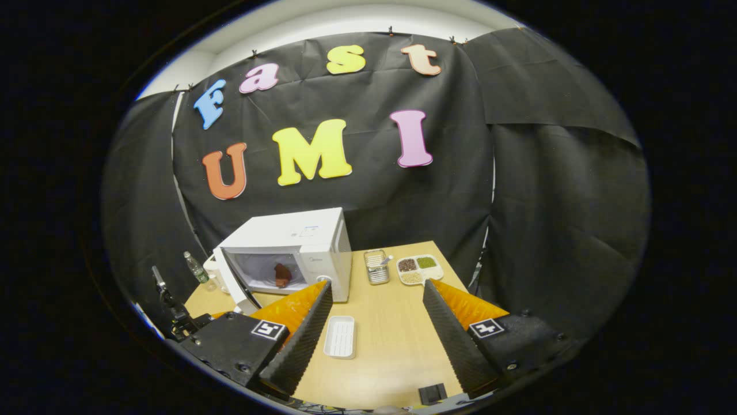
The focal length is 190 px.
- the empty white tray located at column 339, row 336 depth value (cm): 38.5
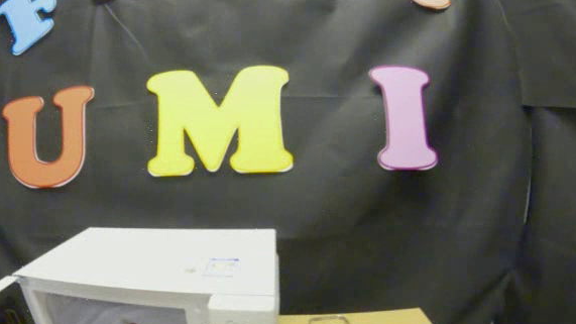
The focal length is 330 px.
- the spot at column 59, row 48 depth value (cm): 72.7
